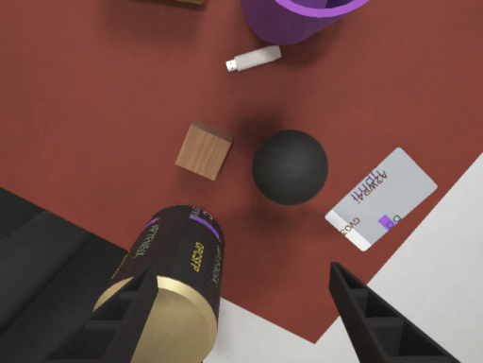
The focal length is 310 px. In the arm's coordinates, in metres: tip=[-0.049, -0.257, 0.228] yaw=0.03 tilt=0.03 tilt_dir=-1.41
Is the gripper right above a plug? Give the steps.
Plug: at (254, 59)
Going straight down, the gripper lands at: (241, 185)
Gap right in the image ≈ 0.011 m
Gap up in the image ≈ 0.101 m
Image right, in the arm's axes = (cos(yaw), sin(yaw)) = (cos(0.03), sin(0.03)) = (1.000, 0.030)
Image up, in the arm's axes = (-sin(yaw), cos(yaw)) = (-0.030, 1.000)
Move = gap right · image right + gap up · image up = 0.011 · (1.000, 0.030) + 0.101 · (-0.030, 1.000) = (0.008, 0.101) m
Target = tip + move = (-0.049, -0.257) + (0.008, 0.101) = (-0.041, -0.156) m
Distance to move = √(0.008² + 0.101²) = 0.101 m
Lined up (within 0.02 m)? 0.101 ≥ 0.02, so no
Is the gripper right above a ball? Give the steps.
Ball: at (290, 167)
Going straight down, the gripper lands at: (241, 185)
Gap right in the image ≈ 0.032 m
Gap up in the image ≈ 0.031 m
Image right, in the arm's axes = (cos(yaw), sin(yaw)) = (cos(0.03), sin(0.03)) = (1.000, 0.030)
Image up, in the arm's axes = (-sin(yaw), cos(yaw)) = (-0.030, 1.000)
Move = gap right · image right + gap up · image up = 0.032 · (1.000, 0.030) + 0.031 · (-0.030, 1.000) = (0.031, 0.032) m
Target = tip + move = (-0.049, -0.257) + (0.031, 0.032) = (-0.018, -0.225) m
Distance to move = √(0.031² + 0.032²) = 0.045 m
Lined up (within 0.02 m)? 0.045 ≥ 0.02, so no
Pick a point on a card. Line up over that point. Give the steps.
Card: at (381, 199)
Going straight down, the gripper lands at: (241, 185)
Gap right in the image ≈ 0.123 m
Gap up in the image ≈ -0.016 m
Image right, in the arm's axes = (cos(yaw), sin(yaw)) = (cos(0.03), sin(0.03)) = (1.000, 0.030)
Image up, in the arm's axes = (-sin(yaw), cos(yaw)) = (-0.030, 1.000)
Move = gap right · image right + gap up · image up = 0.123 · (1.000, 0.030) + (-0.016) · (-0.030, 1.000) = (0.123, -0.012) m
Target = tip + move = (-0.049, -0.257) + (0.123, -0.012) = (0.074, -0.269) m
Distance to move = √(0.123² + (-0.012)²) = 0.124 m
Lined up before the move (within 0.02 m)? 0.124 ≥ 0.02, so no
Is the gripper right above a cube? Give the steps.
Cube: at (204, 149)
Going straight down, the gripper lands at: (241, 185)
Gap right in the image ≈ -0.027 m
Gap up in the image ≈ 0.039 m
Image right, in the arm's axes = (cos(yaw), sin(yaw)) = (cos(0.03), sin(0.03)) = (1.000, 0.030)
Image up, in the arm's axes = (-sin(yaw), cos(yaw)) = (-0.030, 1.000)
Move = gap right · image right + gap up · image up = -0.027 · (1.000, 0.030) + 0.039 · (-0.030, 1.000) = (-0.028, 0.038) m
Target = tip + move = (-0.049, -0.257) + (-0.028, 0.038) = (-0.077, -0.219) m
Distance to move = √((-0.028)² + 0.038²) = 0.047 m
Lined up (within 0.02 m)? 0.047 ≥ 0.02, so no
